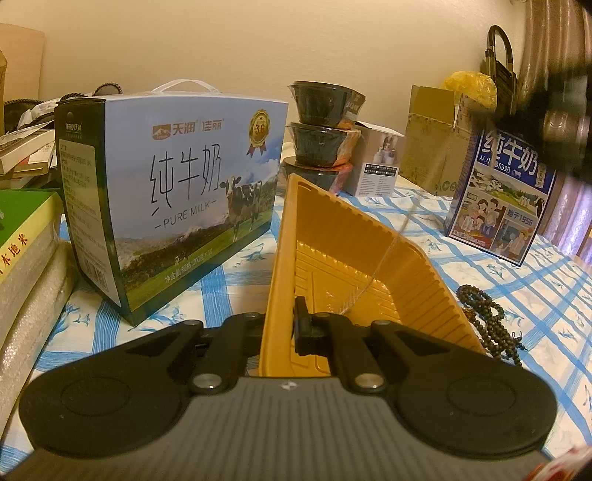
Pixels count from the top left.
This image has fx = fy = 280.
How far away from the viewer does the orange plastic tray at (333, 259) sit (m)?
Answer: 0.345m.
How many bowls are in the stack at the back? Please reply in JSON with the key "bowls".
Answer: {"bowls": 3}
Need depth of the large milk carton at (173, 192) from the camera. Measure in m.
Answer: 0.225m.
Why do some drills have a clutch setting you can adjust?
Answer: It limits the turning force so that screws aren't driven too deep or stripped.
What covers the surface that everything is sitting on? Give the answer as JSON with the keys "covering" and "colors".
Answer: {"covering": "patterned cloth", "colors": ["blue", "white"]}
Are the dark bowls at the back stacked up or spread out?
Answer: They are stacked on top of one another.
